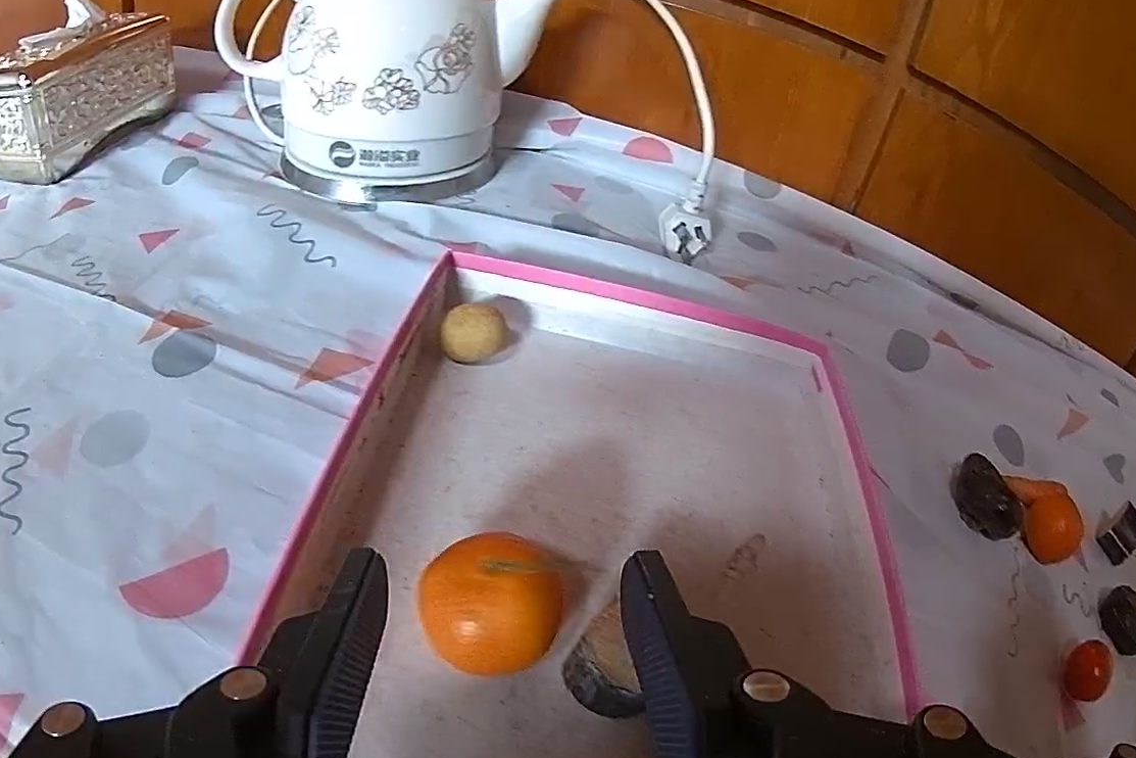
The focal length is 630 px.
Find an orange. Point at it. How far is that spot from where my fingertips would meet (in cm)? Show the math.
Where the fingertips would meet: pixel (498, 561), depth ≈ 13.1 cm
Orange: pixel (492, 596), depth ≈ 15.4 cm
Ahead = object depth − fingertip depth = 15.4 − 13.1 = 2.3 cm
Right of the fingertips ≈ -0.2 cm
Down from the fingertips ≈ 1.5 cm
Distance = √(ahead² + right² + down²) = √(2.3² + (-0.2)² + 1.5²) = 2.8 cm
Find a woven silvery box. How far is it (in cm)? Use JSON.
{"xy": [44, 102], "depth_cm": 33.1}
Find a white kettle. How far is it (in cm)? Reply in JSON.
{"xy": [401, 51], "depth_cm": 31.4}
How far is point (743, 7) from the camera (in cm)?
38.0
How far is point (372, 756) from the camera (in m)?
0.145
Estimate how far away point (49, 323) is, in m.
0.256
